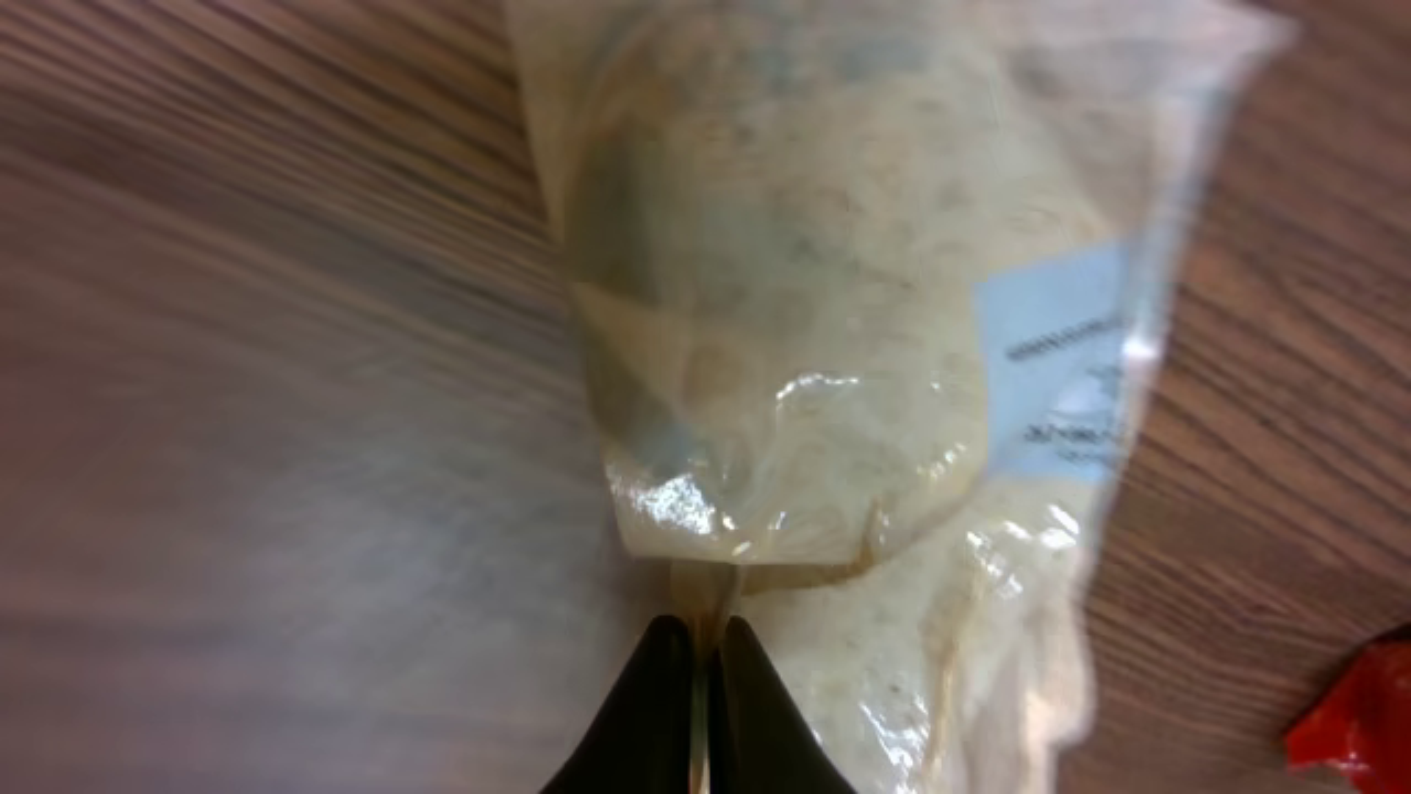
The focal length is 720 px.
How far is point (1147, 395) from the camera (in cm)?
17.0
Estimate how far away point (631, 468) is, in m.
0.157
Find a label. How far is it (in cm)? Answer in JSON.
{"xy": [1050, 305], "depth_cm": 15.3}
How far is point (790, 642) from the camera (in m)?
0.168
